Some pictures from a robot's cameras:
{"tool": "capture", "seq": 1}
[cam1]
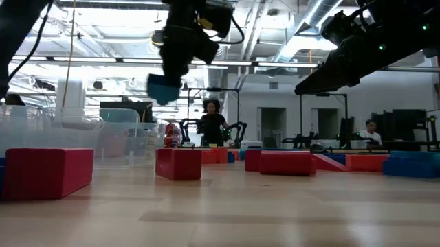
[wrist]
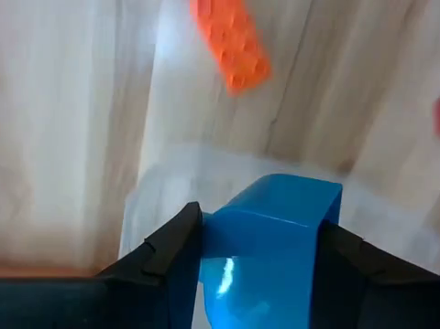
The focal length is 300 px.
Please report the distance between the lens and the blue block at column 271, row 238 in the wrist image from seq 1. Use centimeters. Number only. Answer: 8.4
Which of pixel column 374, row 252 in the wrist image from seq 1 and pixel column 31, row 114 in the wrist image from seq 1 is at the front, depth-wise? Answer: pixel column 374, row 252 in the wrist image from seq 1
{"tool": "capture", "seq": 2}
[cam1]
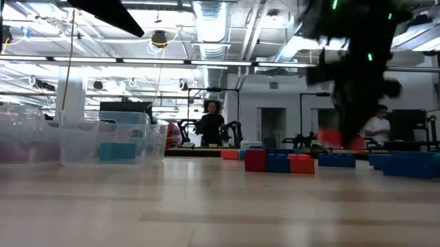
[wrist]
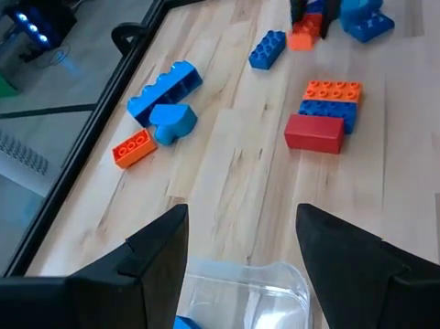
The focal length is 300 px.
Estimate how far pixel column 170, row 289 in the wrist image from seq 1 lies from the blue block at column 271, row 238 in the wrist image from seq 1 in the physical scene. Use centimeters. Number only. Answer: 3.4
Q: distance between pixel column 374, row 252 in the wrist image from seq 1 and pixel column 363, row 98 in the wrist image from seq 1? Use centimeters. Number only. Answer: 18.7
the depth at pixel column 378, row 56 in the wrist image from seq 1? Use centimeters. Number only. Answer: 21.2
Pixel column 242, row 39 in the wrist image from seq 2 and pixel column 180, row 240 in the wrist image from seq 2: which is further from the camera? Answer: pixel column 242, row 39 in the wrist image from seq 2
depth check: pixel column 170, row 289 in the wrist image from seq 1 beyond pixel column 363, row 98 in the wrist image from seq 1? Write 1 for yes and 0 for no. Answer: 0
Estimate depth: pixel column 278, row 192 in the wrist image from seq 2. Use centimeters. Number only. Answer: 34.2
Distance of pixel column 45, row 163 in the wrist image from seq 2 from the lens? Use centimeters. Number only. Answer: 142.6
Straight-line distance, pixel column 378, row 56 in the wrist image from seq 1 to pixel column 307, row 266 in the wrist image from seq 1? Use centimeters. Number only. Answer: 18.9
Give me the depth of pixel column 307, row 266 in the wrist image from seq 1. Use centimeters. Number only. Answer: 8.3
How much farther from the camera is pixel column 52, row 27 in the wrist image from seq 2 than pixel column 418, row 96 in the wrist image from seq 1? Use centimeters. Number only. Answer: 282.6
